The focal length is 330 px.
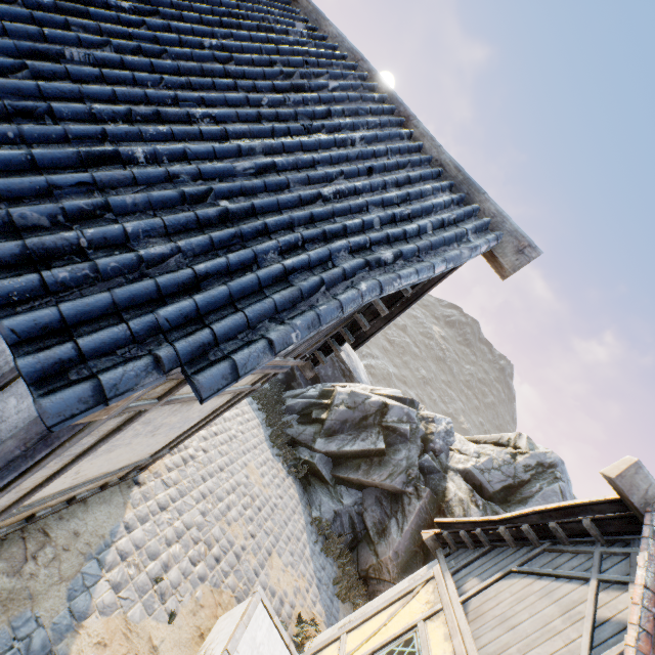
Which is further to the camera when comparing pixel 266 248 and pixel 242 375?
pixel 266 248

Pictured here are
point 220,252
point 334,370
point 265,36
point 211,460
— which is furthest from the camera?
point 334,370

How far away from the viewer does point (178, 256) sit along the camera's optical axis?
1.79 meters

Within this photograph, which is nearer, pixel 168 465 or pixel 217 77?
pixel 217 77

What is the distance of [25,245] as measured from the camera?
1.46 meters

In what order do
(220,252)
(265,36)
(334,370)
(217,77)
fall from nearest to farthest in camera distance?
(220,252)
(217,77)
(265,36)
(334,370)

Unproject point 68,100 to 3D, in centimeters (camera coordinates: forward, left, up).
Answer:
(201, 159, 139)

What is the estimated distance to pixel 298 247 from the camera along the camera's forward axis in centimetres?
223

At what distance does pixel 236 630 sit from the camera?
408 centimetres

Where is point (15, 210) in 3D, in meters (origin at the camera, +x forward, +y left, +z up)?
(1.52, 1.44, 0.54)

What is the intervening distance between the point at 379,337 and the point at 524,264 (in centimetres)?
5780

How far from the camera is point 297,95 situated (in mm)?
3053

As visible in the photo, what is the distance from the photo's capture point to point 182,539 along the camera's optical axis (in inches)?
205

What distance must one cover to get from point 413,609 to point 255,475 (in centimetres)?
455

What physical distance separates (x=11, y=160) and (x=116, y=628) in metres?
4.77

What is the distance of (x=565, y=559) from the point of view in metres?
4.20

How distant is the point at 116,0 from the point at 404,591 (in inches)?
325

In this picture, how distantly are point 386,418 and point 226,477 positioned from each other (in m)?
6.31

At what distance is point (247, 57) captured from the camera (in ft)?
9.98

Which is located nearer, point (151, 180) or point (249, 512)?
point (151, 180)

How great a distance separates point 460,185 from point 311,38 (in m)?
2.48

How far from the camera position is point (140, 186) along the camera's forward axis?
193 centimetres

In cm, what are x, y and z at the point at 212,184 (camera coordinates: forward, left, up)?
(218, 77, 95)
